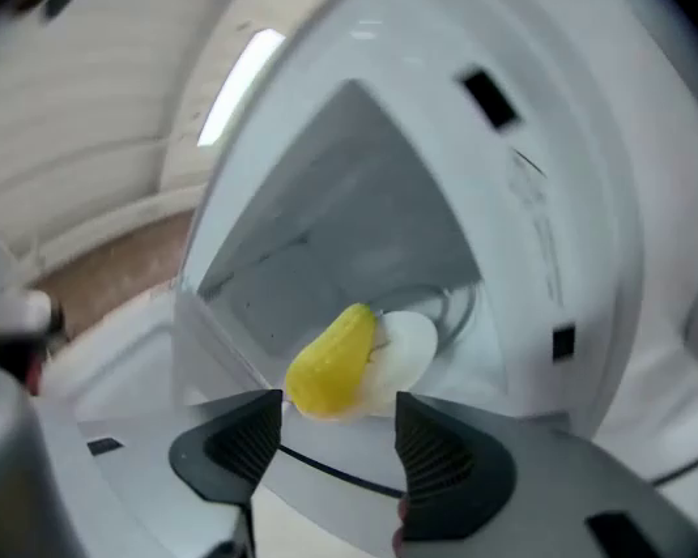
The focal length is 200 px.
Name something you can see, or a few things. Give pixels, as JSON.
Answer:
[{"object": "white plate", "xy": [412, 346]}, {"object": "corn", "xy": [331, 360]}]

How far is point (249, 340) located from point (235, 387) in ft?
0.234

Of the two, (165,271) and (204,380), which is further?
(165,271)

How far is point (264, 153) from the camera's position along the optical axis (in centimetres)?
9.4

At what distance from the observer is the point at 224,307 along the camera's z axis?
0.250 m

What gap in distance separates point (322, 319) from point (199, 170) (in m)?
3.218

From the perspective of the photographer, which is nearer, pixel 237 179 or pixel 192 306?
pixel 237 179

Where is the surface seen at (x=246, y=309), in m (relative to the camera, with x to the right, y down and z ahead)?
(-0.158, 0.045, 0.280)

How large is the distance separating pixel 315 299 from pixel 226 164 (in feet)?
0.995

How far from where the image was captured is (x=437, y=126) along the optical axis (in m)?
0.064

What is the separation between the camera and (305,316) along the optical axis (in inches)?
14.06

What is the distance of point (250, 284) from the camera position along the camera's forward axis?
0.974 ft

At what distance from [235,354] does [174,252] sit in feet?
8.609

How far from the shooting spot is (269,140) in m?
0.089

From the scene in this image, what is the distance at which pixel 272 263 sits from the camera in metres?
0.339

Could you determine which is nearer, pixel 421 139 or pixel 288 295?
pixel 421 139

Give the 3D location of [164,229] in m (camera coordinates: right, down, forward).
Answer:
(-2.299, -0.677, 1.894)

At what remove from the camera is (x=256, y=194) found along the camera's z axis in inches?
4.51
